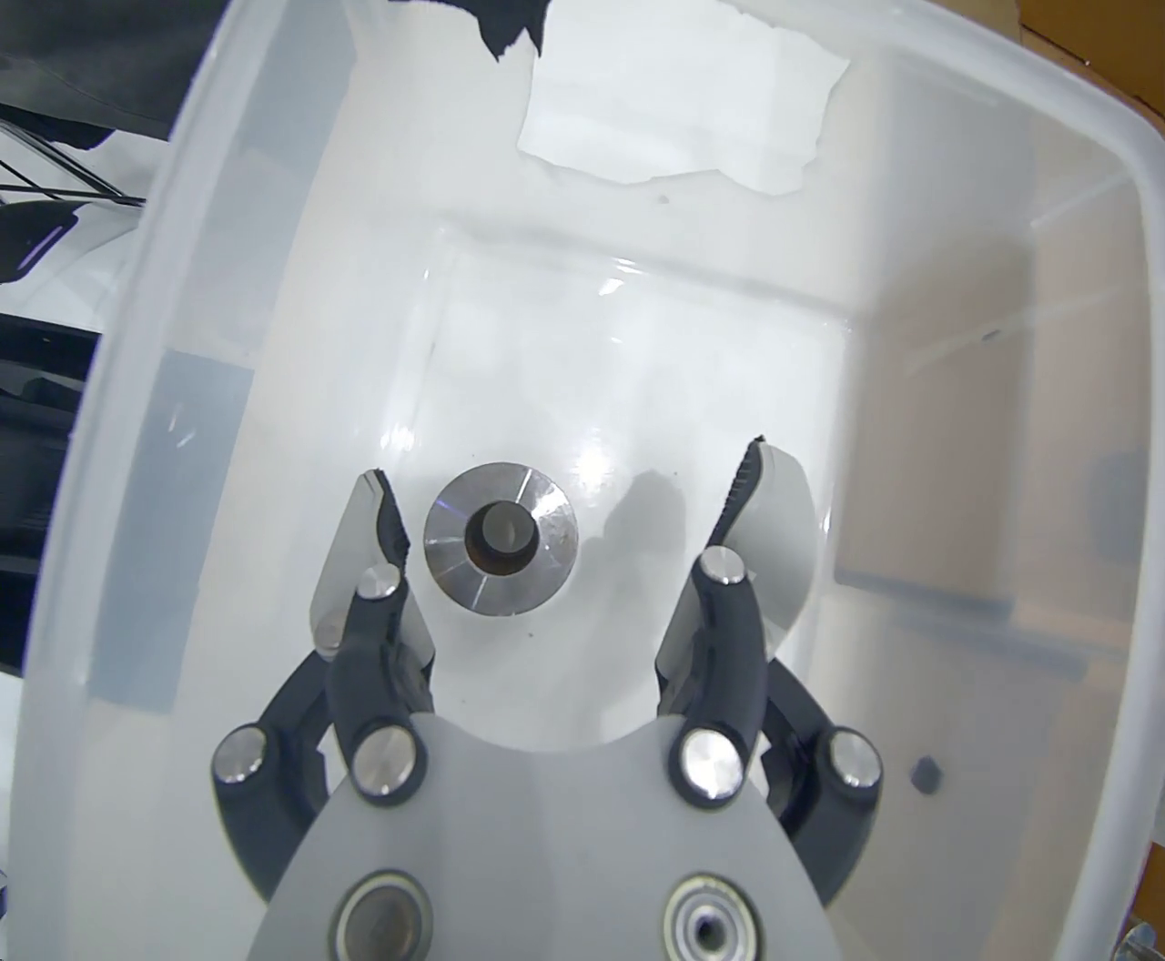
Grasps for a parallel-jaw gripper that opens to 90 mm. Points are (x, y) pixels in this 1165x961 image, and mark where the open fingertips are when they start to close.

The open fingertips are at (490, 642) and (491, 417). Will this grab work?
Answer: Yes

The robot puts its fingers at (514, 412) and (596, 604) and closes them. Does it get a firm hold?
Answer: Yes

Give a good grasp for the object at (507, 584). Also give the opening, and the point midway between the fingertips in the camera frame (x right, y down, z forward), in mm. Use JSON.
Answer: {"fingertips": [[413, 564], [598, 494]], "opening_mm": 61, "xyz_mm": [-19, 20, 136]}

